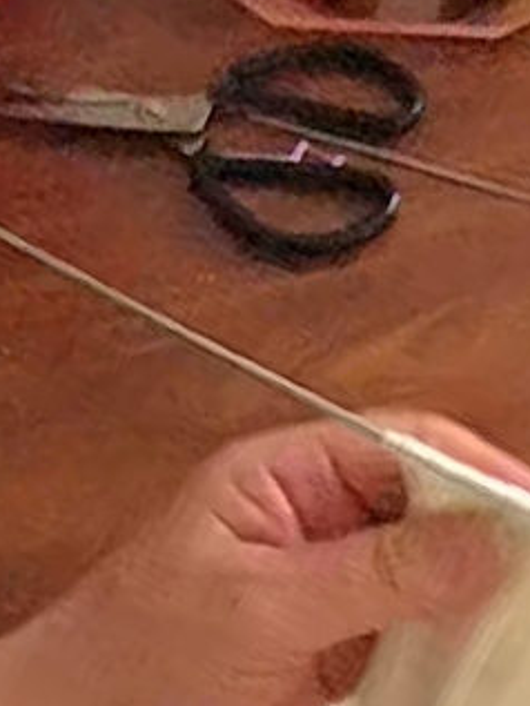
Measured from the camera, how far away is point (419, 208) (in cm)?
62.7

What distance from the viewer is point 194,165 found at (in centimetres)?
64.2

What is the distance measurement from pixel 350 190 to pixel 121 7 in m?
0.17

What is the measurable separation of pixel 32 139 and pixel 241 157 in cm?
9.7

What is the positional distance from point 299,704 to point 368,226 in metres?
0.33

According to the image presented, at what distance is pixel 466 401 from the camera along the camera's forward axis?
0.57 m

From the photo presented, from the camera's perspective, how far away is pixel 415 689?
0.30 metres

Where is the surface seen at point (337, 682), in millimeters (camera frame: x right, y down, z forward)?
(18, 84, 337)

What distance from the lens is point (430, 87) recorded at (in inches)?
25.95

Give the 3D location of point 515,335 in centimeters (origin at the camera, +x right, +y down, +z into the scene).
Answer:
(11.0, -0.8, 58.5)

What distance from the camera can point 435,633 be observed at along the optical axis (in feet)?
0.97

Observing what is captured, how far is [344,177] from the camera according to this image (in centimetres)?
64.2

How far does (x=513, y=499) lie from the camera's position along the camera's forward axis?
0.28 m

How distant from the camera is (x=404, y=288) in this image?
59.8cm

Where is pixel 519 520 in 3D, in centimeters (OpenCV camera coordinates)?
(5.3, 3.5, 27.6)
